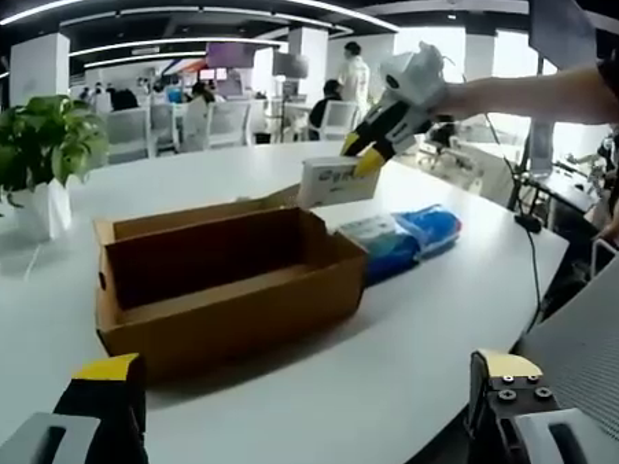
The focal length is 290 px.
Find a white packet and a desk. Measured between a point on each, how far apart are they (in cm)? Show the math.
White packet: pixel (338, 179), depth ≈ 37.7 cm
Desk: pixel (306, 422), depth ≈ 22.7 cm
Offset across the image ≈ 24.8 cm
Depth offset = 37.7 - 22.7 = 15.0 cm
Total distance = sqrt(offset across the image^2 + depth offset^2) = sqrt(24.8^2 + 15.0^2) = 29.0 cm
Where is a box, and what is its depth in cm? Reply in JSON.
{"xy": [225, 282], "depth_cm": 40.2}
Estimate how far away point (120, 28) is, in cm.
388.5
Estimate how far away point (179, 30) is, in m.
4.92
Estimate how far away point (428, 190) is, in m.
0.83
